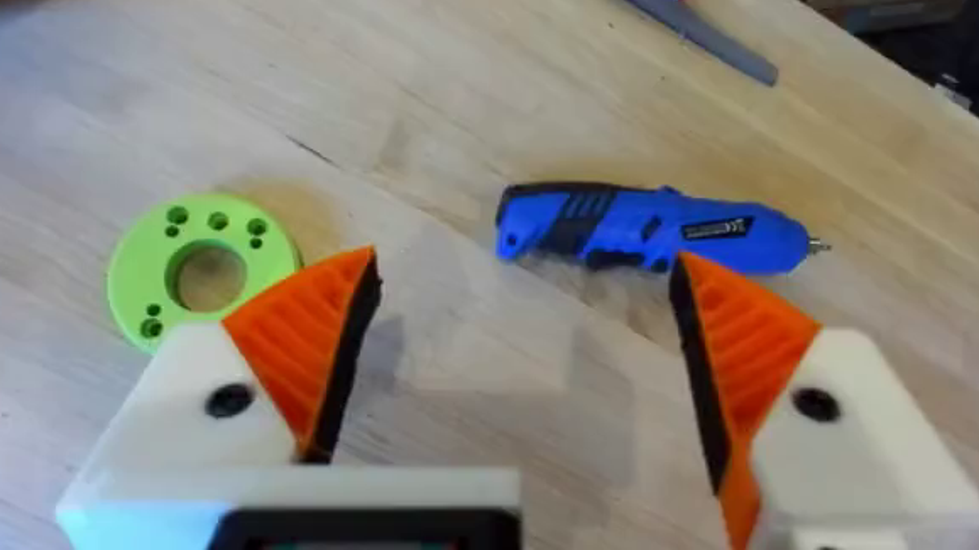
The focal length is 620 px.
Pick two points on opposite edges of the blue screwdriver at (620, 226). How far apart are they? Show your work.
Real size ≈ 19.3 cm
Edges: (496, 223), (807, 232)
Size in pixels = sqrt((807 - 496)^2 + (232 - 223)^2) = 311 px
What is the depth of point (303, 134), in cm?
36.5
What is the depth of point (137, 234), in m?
0.310
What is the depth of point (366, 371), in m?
0.339
